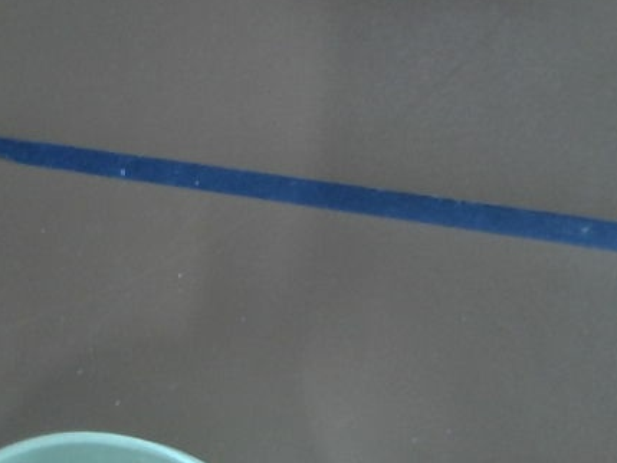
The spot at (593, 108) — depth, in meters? Around 0.237 m
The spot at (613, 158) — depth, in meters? Around 0.234 m
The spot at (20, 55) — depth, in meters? Around 0.271 m
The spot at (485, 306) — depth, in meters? Around 0.231 m
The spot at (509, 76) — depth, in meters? Around 0.243 m
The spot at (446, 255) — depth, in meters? Around 0.236 m
